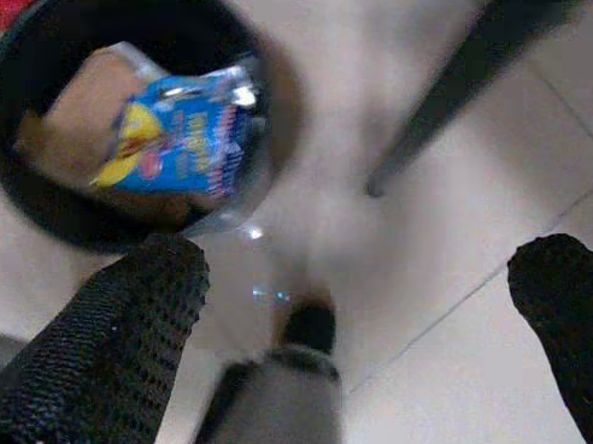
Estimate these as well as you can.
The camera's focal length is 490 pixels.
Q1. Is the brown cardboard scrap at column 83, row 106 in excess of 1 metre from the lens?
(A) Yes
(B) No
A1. (B)

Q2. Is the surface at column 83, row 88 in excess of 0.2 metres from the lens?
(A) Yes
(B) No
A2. (A)

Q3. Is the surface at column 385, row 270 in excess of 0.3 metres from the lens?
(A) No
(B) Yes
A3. (B)

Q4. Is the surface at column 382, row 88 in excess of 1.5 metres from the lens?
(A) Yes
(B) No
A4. (B)

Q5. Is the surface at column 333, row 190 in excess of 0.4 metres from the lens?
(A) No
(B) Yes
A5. (B)

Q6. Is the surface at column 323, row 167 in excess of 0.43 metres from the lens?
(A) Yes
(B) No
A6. (A)

